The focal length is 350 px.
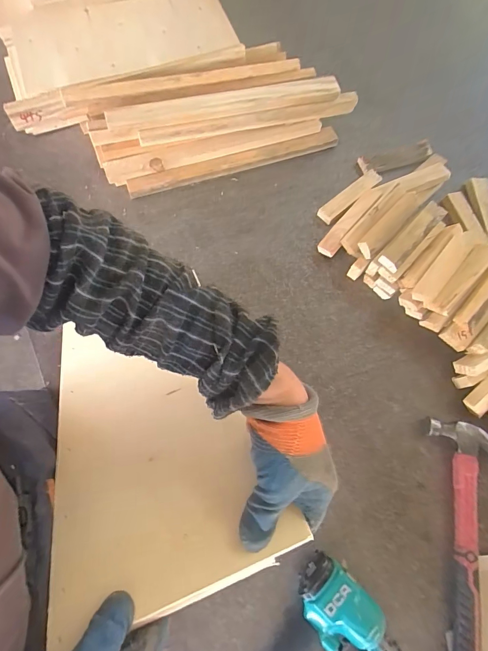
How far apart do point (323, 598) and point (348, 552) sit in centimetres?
9.1

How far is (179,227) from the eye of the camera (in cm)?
65.7

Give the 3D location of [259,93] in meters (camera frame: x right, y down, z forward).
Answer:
(0.029, -0.433, 0.653)

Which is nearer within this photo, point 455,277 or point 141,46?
point 455,277

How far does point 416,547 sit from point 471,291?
1.312 ft

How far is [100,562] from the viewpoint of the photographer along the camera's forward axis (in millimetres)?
317

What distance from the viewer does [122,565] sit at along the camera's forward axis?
1.022ft

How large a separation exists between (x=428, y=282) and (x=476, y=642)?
0.498m

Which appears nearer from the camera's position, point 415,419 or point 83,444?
point 83,444

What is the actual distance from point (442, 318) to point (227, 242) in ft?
1.297

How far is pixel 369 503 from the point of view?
52.9 cm

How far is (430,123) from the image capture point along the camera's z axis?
0.782 m

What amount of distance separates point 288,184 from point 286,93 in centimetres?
16.2

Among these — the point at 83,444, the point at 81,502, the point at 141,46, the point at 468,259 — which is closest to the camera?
the point at 81,502

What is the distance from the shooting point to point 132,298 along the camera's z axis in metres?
0.270

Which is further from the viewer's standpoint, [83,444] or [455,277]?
[455,277]

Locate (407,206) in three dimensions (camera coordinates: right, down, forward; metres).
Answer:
(0.300, -0.217, 0.641)

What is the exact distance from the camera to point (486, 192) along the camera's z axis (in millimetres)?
717

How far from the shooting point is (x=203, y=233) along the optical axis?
0.660 m

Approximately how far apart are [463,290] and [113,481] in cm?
57.9

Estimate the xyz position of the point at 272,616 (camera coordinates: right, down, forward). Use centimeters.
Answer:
(3.8, 38.6, 46.5)

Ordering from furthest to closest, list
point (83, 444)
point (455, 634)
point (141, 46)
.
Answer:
point (141, 46)
point (455, 634)
point (83, 444)

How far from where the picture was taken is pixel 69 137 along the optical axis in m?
0.739
